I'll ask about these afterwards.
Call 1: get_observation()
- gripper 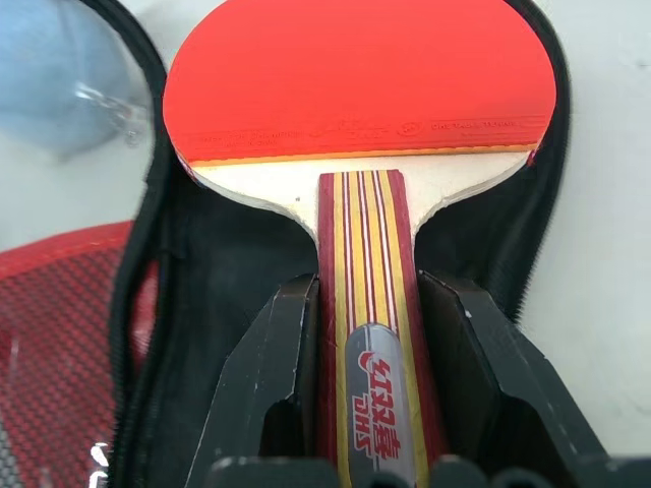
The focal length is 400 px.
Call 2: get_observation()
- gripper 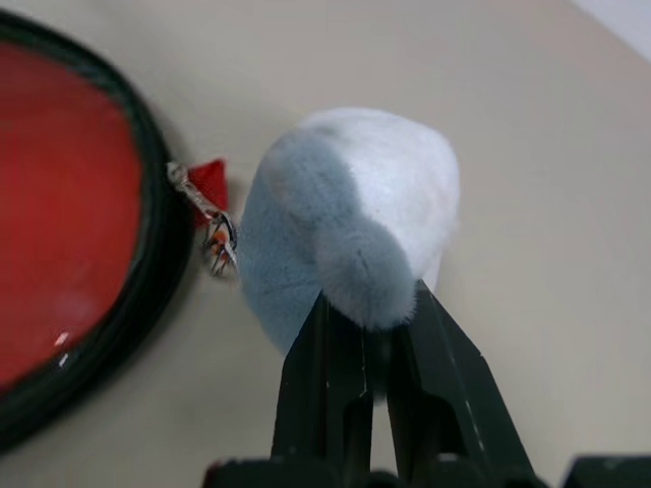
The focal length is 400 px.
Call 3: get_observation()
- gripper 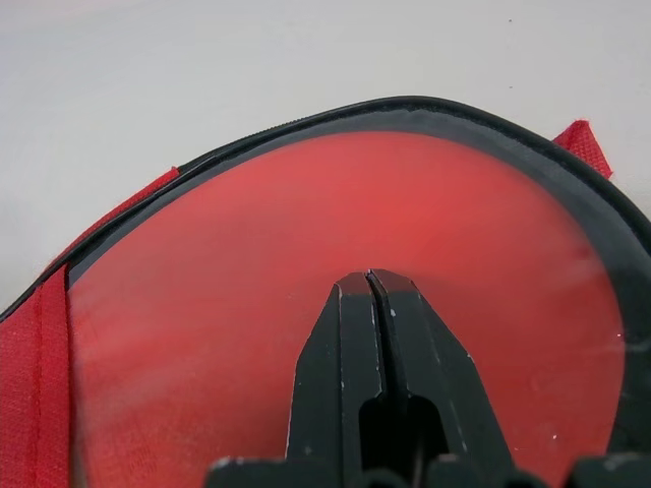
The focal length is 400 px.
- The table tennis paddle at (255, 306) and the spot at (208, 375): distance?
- 0.023 meters
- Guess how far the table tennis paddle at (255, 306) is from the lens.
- 0.119 meters
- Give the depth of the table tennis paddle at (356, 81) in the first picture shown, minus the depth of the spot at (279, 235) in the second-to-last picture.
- 0.034 meters
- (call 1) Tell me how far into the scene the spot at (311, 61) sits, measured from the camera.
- 0.132 meters
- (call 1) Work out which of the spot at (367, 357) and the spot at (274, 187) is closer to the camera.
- the spot at (367, 357)
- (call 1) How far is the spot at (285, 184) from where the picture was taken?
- 0.117 meters
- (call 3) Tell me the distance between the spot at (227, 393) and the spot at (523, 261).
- 0.085 meters
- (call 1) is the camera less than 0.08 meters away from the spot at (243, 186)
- no
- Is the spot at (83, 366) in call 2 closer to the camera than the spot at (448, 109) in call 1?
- no
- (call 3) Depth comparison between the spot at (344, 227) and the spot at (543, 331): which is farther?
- the spot at (344, 227)
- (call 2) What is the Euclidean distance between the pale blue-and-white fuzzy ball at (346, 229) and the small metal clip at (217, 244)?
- 0.117 meters
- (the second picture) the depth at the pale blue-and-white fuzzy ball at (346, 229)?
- 0.071 meters
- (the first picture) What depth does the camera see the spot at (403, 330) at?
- 0.085 meters
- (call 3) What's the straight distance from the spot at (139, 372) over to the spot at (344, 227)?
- 0.075 meters
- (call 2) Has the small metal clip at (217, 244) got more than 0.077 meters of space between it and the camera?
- yes
